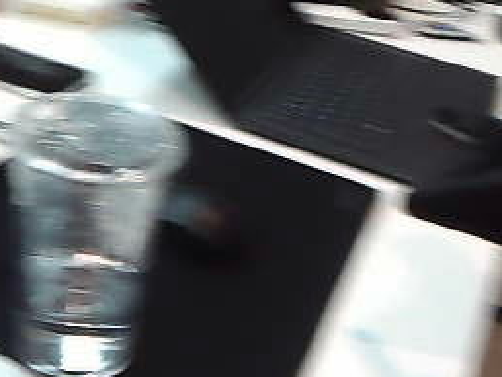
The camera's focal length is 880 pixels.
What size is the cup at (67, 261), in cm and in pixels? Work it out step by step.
Actual span ≈ 16.2 cm
Edges: (39, 372), (109, 98)
Apparent span = sqrt((109 - 39)^2 + (372 - 98)^2) = 283 px
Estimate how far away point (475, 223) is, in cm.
46.3
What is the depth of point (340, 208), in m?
0.72
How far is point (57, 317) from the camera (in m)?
0.49
